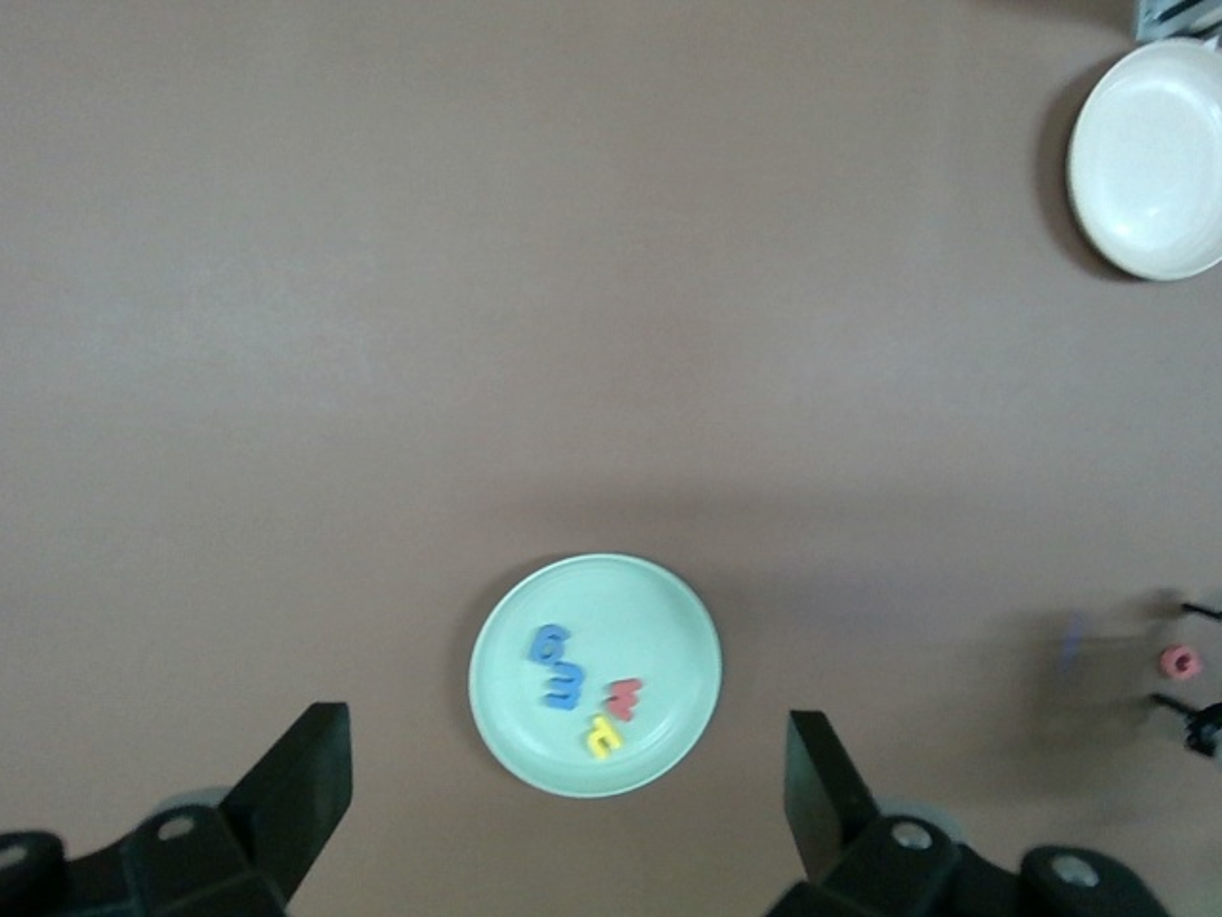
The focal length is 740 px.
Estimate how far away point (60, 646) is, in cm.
53.9
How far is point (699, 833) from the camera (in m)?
0.639
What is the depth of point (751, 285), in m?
0.607
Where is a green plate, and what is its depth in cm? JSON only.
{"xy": [596, 621], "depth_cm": 60.4}
